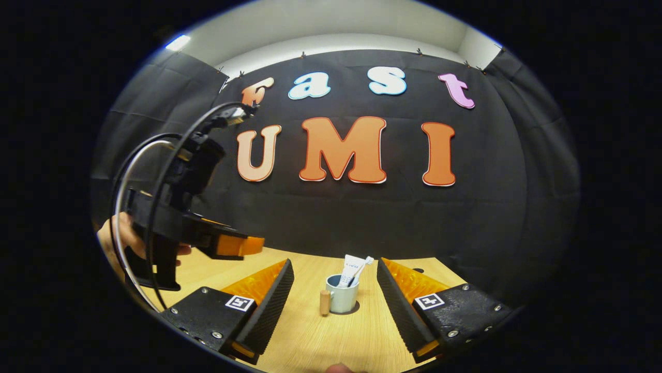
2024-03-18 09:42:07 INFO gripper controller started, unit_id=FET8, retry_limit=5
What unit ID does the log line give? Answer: The unit ID in the log line is FET8.
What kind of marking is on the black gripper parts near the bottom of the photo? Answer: Square black-and-white tags
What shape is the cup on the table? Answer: Roughly cylindrical, with a handle
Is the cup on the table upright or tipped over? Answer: The cup is standing upright.
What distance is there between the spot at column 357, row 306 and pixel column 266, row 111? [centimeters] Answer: 97.7 cm
